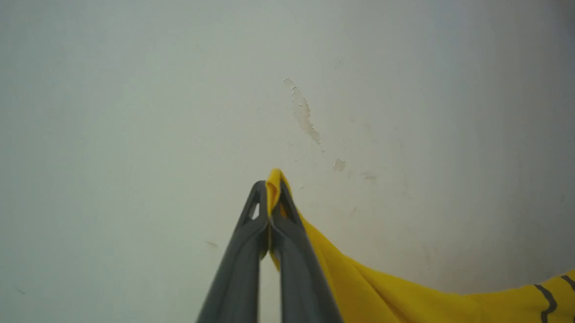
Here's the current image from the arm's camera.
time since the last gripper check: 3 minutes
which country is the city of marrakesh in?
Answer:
marrakesh is in morocco.
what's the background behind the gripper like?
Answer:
a plain pale surface with scuffs
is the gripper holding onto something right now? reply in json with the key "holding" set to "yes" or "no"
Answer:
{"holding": "yes"}
Let me know the depth of the point at (260,231).
Answer:
About 76 mm
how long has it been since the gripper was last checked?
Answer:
3 minutes
What's the distance from my viewpoint to the pale scuffed wall at (160,80)?
Answer:
About 284 mm
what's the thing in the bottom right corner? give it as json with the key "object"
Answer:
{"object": "yellow cloth with dark stripes"}
